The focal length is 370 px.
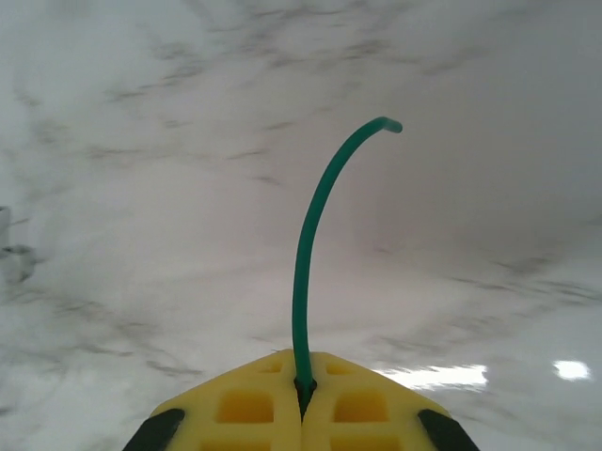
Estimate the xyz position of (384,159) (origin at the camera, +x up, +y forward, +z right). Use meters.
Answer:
(0.025, 0.133, 0.030)

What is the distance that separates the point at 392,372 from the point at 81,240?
6.15 inches

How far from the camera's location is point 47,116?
178mm

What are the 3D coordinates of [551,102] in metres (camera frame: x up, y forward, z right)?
(0.039, 0.116, 0.079)

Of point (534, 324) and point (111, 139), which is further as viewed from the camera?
point (111, 139)

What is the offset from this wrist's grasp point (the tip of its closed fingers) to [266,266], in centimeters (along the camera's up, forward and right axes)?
(2.0, 5.9, -1.4)

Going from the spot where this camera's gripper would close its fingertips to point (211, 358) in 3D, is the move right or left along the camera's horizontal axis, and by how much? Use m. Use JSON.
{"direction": "left", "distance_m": 0.041}

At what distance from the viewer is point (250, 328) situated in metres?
0.158

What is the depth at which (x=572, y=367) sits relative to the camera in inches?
4.85

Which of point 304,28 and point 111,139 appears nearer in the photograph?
point 304,28

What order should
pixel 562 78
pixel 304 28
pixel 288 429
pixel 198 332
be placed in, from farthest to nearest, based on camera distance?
1. pixel 198 332
2. pixel 304 28
3. pixel 562 78
4. pixel 288 429

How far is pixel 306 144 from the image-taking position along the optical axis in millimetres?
141

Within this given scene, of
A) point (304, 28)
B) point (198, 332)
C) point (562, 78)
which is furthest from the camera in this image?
point (198, 332)

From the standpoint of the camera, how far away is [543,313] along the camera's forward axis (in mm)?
124

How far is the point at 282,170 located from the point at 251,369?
85mm

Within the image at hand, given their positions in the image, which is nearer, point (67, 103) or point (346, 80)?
point (346, 80)

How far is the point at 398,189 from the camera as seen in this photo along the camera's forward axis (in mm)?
133

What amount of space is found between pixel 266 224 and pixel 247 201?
1.2 cm

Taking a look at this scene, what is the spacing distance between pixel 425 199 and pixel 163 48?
123 mm

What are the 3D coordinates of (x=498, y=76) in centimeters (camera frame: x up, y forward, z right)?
(4.9, 11.9, 6.4)

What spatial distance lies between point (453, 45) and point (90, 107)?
15.5 centimetres

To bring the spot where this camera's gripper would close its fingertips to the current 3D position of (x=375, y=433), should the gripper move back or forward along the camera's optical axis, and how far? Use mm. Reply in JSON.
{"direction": "back", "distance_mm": 34}

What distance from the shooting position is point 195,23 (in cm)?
14.8

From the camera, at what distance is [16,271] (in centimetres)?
19.8

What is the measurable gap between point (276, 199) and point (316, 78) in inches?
1.89

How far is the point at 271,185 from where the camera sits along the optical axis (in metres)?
0.147

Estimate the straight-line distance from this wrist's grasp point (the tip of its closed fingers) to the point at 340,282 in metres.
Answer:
0.055
